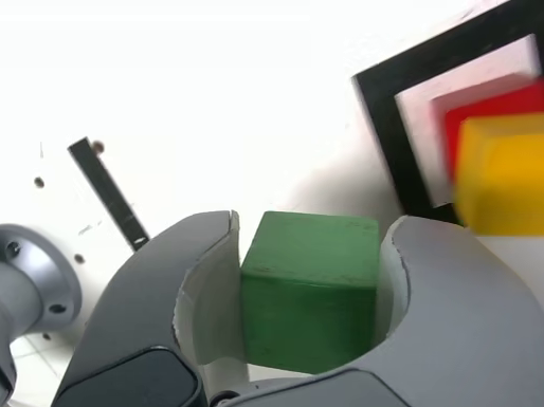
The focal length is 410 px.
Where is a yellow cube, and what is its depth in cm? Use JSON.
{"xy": [520, 163], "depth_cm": 14.6}
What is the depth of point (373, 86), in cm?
22.0
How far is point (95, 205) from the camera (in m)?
0.307
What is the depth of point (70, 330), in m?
0.383
